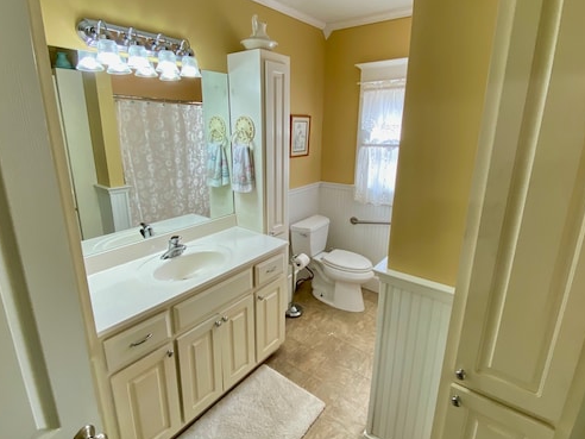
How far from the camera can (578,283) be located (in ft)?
2.47

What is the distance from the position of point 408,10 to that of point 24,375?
296cm

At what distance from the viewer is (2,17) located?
1.53ft

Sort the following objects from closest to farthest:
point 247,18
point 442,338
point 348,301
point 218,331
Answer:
point 442,338, point 218,331, point 247,18, point 348,301

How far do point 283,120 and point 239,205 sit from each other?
0.67 metres

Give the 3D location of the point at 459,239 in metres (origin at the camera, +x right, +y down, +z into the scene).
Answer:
(0.59, 0.07, 1.11)

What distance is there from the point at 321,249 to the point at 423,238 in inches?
75.0

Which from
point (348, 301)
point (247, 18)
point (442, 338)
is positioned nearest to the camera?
point (442, 338)

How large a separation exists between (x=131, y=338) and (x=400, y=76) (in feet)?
8.36

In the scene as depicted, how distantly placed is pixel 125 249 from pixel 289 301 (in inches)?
57.7

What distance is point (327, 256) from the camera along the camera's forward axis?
2.80 m

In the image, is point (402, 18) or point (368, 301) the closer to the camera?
point (402, 18)

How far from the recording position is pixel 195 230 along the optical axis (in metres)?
2.02

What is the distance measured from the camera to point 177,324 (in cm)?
141

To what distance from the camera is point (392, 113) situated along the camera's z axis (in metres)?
2.62

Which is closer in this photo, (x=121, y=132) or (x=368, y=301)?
(x=121, y=132)

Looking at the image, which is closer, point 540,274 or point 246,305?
point 540,274

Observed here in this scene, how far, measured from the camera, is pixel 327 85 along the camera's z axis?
295 centimetres

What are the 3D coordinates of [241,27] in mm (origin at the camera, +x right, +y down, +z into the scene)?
(-343, -1296, 2044)

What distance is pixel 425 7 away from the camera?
994mm

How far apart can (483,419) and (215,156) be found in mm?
1884

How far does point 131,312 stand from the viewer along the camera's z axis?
124 centimetres

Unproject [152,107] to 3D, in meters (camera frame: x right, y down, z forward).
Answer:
(-0.80, -0.64, 1.74)
